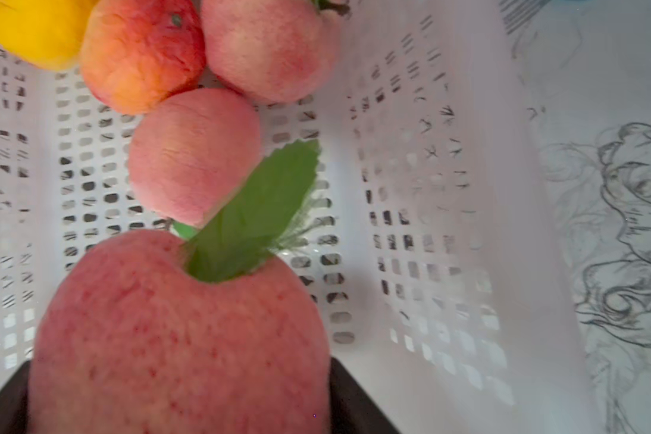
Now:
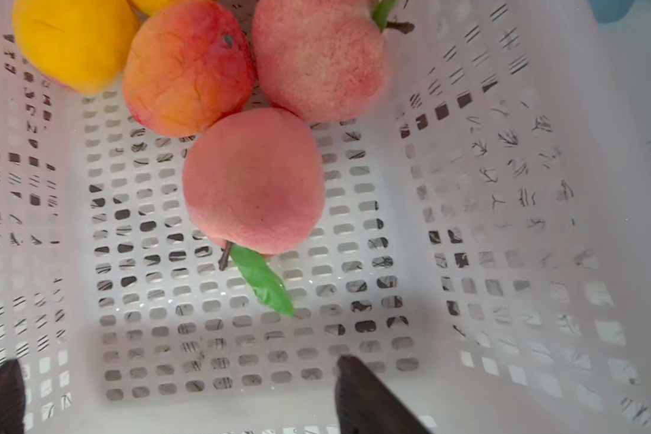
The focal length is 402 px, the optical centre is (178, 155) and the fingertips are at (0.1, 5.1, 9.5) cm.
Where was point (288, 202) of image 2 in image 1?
[215, 181]
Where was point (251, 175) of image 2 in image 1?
[180, 155]
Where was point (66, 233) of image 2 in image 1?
[36, 201]
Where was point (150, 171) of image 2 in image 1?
[115, 146]
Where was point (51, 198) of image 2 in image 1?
[22, 169]
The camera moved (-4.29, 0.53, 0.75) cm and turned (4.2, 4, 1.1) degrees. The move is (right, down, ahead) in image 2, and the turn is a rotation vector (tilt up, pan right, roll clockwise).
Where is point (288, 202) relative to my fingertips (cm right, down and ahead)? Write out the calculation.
In image 1: (215, 181)
Lens distortion: small
Corrected for the turn = (215, 181) rotated by (-4.2, -4, -1.1) degrees = (188, 210)
Disparity in x = 188 - 288 = -100 px
Pixels from centre = 188 - 178 = 10 px
Depth = (focal length * move right - pixels from centre * move ahead) / disparity = (402 * (-4.29) - 10 * 0.75) / (-100) = (-1724.58 - 7.5) / (-100) = -1732.08 / (-100) = 17.3 cm
Right of the camera = (x - centre x) * depth / focal length = (288 - 178) * 17.3 / 402 = 4.7 cm
Down from the camera = (y - centre y) * depth / focal length = (202 - 155) * 17.3 / 402 = 2.0 cm
From the fingertips = (right, down, depth) - fingertips = (4.7, 2.0, 17.3) - (0.1, 5.1, 9.5) = (4.6, -3.1, 7.8) cm
Between the fingers? no
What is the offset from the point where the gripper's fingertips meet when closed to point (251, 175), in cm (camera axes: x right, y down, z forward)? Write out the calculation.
In image 1: (180, 155)
Lens distortion: small
Corrected for the turn = (180, 155) rotated by (-4.2, -4, -1.1) degrees = (152, 185)
Disparity in x = 152 - 251 = -99 px
Pixels from centre = 152 - 178 = -26 px
Depth = (focal length * move right - pixels from centre * move ahead) / disparity = (402 * (-4.29) - (-26) * 0.75) / (-99) = (-1724.58 - (-19.5)) / (-99) = -1705.08 / (-99) = 17.2 cm
Right of the camera = (x - centre x) * depth / focal length = (251 - 178) * 17.2 / 402 = 3.1 cm
Down from the camera = (y - centre y) * depth / focal length = (175 - 155) * 17.2 / 402 = 0.9 cm
From the fingertips = (right, down, depth) - fingertips = (3.1, 0.9, 17.2) - (0.1, 5.1, 9.5) = (3.0, -4.2, 7.7) cm
Between the fingers? no
